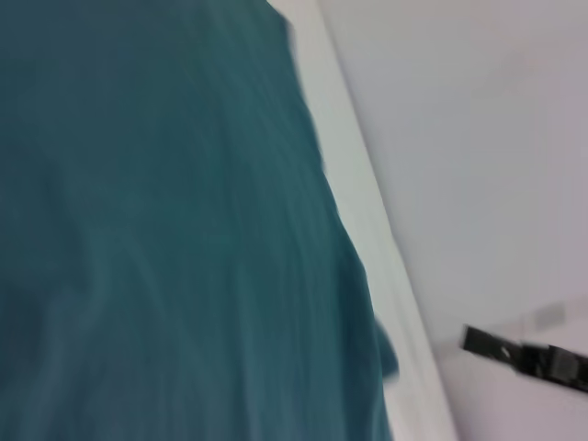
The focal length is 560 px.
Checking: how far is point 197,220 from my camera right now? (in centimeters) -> 37cm.
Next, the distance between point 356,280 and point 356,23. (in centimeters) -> 62cm.
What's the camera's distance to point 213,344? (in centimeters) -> 34cm.
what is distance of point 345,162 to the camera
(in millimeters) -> 822mm.
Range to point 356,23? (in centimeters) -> 105cm.
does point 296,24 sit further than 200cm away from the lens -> No.
